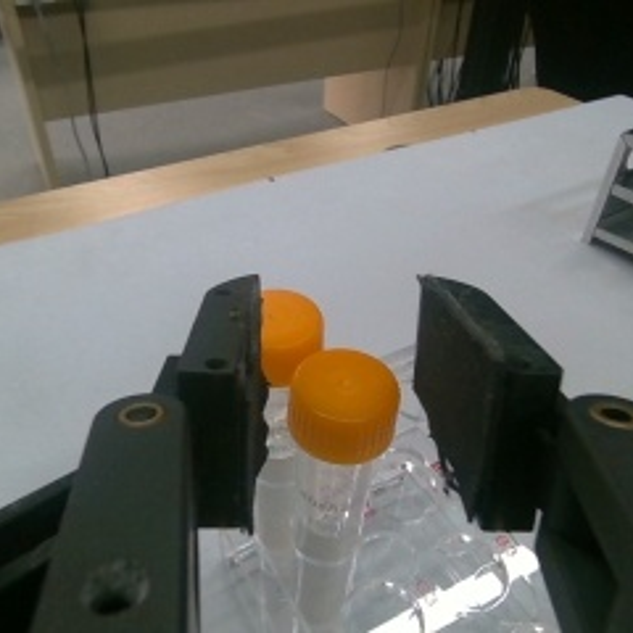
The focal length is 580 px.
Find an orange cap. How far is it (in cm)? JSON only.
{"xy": [346, 386], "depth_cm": 10.5}
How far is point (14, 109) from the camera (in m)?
2.437
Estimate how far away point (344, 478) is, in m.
0.097
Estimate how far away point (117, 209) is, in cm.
43.1
